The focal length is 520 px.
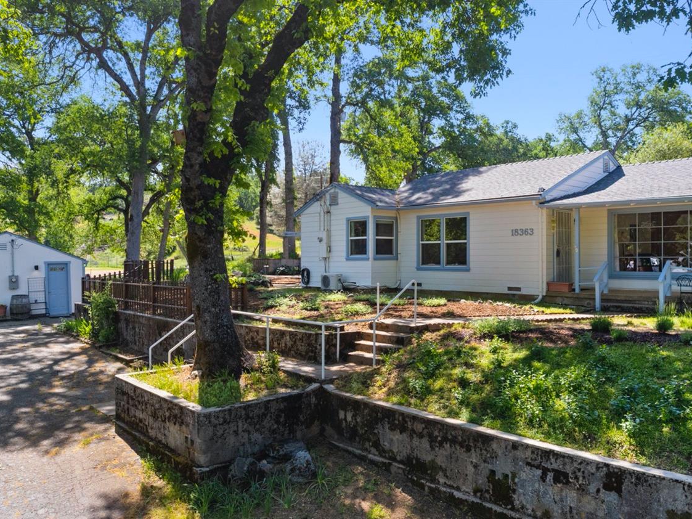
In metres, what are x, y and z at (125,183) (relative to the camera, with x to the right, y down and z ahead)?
(-10.69, -3.70, 26.04)

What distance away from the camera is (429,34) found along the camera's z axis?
457 inches

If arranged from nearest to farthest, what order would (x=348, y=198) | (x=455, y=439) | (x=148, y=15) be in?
1. (x=455, y=439)
2. (x=348, y=198)
3. (x=148, y=15)

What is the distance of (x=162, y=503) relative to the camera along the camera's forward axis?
5.63 m

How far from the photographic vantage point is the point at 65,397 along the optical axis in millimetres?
9560

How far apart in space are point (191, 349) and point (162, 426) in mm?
4299

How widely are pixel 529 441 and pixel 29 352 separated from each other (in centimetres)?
1333

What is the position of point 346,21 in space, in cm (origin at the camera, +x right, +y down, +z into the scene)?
(2, -491, 1083)

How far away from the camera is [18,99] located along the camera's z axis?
22.6m

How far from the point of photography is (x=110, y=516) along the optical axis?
535 centimetres

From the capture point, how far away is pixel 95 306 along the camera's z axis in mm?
14690

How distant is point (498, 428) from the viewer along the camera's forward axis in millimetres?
5096

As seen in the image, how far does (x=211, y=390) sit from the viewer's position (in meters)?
6.52

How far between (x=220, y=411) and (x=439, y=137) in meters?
30.5

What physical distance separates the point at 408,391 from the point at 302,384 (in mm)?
1533

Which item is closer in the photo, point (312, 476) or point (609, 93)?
point (312, 476)

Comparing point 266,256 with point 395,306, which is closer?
point 395,306

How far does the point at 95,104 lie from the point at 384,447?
21.5 m

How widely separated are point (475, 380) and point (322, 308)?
600 cm

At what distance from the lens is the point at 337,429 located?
664cm

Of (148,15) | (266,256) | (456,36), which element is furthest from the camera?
(266,256)

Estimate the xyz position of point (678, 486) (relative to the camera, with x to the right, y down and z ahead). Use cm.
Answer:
(247, 169, 379)

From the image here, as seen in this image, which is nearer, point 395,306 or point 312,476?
point 312,476
